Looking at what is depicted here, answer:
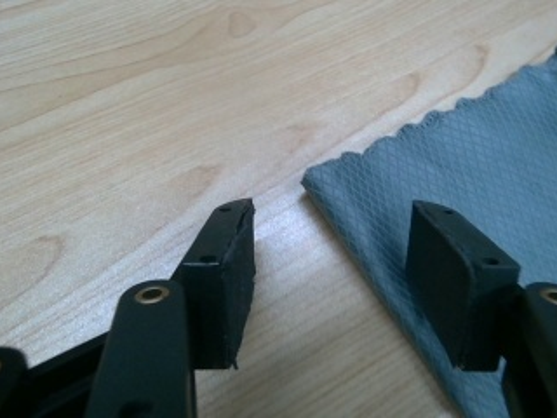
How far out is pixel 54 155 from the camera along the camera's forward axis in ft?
0.421

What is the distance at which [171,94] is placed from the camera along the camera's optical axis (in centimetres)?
13.9

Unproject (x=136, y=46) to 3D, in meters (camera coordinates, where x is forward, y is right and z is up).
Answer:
(0.150, -0.055, 0.064)

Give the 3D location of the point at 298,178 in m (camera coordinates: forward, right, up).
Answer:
(0.123, 0.007, 0.010)

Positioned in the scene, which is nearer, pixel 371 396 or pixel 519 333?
pixel 519 333

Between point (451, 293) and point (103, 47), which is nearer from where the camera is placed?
point (451, 293)

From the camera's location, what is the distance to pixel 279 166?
0.410 ft

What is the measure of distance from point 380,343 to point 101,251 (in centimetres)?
8.4

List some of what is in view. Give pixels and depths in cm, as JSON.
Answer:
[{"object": "cloth", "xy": [536, 175], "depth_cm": 12.2}]

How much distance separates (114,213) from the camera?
0.119 meters

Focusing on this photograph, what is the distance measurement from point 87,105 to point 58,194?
3.6 centimetres

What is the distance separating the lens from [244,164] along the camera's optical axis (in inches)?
4.94

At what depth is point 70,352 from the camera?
0.064 meters

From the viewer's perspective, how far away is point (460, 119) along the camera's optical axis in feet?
0.431

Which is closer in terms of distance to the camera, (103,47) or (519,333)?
(519,333)

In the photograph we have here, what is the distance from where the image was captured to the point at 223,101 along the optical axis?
0.137 meters

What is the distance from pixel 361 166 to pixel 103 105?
95 millimetres

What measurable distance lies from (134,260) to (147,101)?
2.35 inches
